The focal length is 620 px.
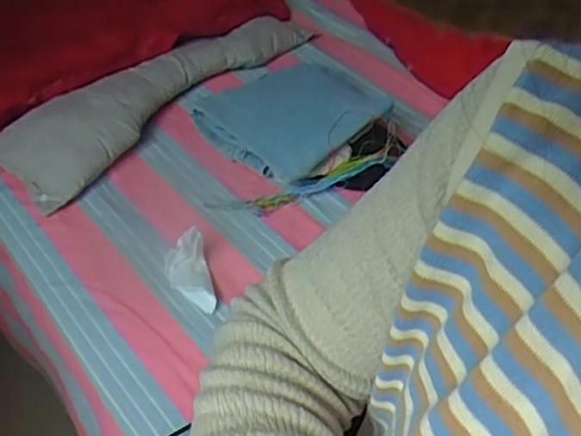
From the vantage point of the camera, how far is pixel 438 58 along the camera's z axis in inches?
45.91

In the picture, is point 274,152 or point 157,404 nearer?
point 157,404

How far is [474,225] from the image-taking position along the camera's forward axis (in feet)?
0.88

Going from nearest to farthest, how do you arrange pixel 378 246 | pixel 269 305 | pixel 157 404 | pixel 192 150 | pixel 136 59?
pixel 378 246, pixel 269 305, pixel 157 404, pixel 192 150, pixel 136 59

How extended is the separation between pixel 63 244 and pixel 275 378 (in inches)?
21.62

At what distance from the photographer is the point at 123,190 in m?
0.88

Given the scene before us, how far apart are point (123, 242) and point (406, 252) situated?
602mm

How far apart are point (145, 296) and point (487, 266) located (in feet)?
1.88

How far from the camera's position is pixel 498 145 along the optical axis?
0.26 metres

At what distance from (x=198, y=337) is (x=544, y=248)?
54.1cm

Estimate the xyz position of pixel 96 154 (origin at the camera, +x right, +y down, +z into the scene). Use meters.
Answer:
(-0.290, -0.094, 0.924)

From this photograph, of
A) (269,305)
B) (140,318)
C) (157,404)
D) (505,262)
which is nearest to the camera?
(505,262)

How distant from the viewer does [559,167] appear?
0.25 metres

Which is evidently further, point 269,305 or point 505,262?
point 269,305

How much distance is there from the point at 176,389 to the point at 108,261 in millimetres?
202

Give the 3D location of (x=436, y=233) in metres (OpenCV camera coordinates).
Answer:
(0.065, 0.007, 0.275)

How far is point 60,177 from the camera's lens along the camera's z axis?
0.90 metres

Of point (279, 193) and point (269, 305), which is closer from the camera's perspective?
point (269, 305)

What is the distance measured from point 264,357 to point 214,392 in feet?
0.11

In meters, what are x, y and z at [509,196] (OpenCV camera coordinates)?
(0.091, -0.009, 0.258)

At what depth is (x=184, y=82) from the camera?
1062mm

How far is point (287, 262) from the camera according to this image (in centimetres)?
38.9

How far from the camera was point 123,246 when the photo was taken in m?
0.83
